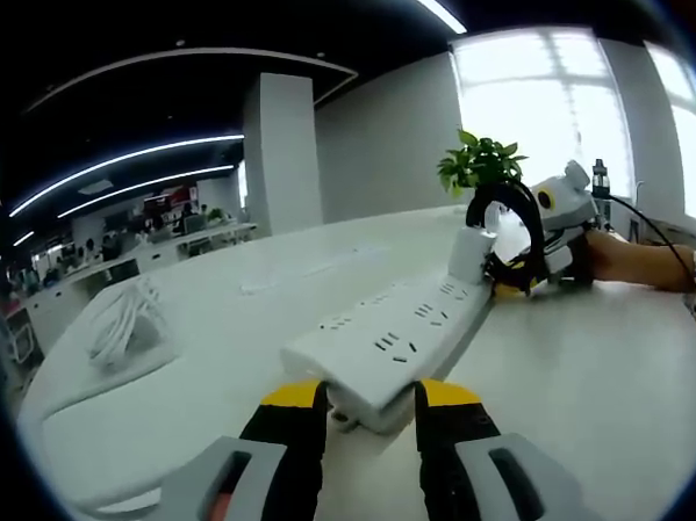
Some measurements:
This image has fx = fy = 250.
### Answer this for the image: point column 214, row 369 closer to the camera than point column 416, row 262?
yep

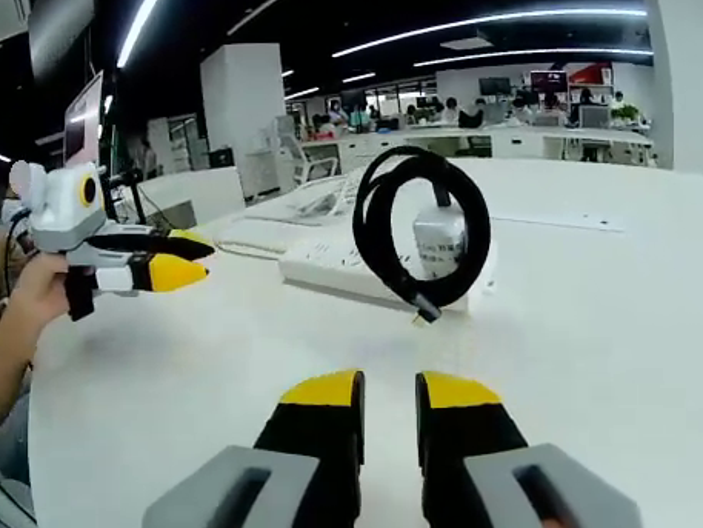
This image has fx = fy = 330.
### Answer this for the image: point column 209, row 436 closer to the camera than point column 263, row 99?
yep

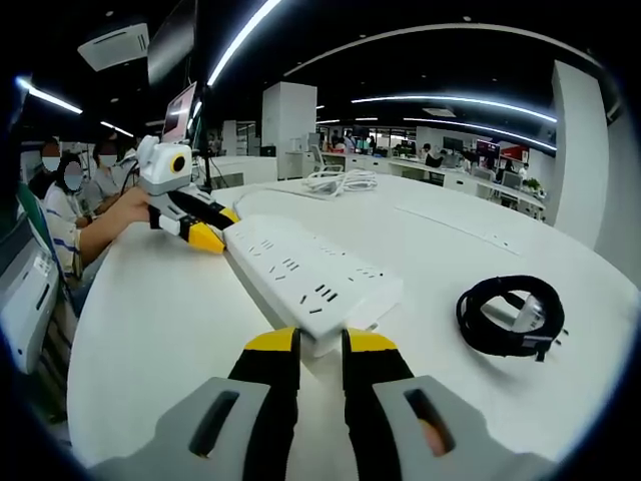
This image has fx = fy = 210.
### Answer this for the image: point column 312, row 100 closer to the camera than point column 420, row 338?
nope

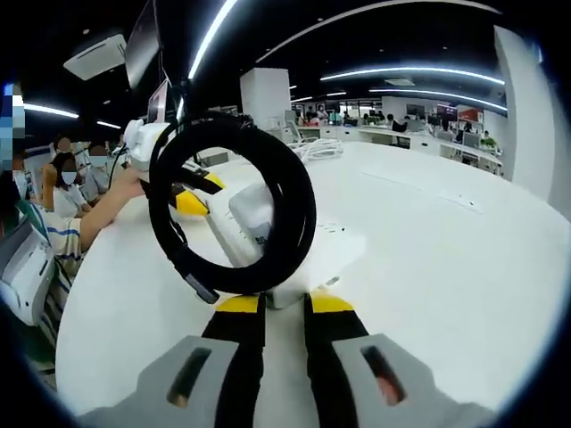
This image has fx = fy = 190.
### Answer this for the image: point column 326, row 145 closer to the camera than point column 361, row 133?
yep

